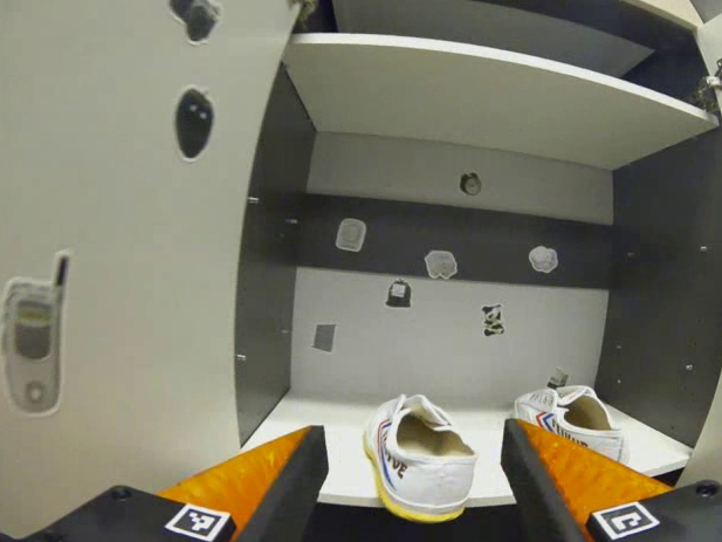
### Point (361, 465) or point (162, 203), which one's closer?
Point (162, 203) is nearer the lens.

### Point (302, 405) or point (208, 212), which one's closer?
Point (208, 212) is nearer the lens.

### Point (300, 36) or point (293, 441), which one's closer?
Point (293, 441) is nearer the lens.

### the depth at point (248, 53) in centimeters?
Roughly 21.4 centimetres from the viewpoint.

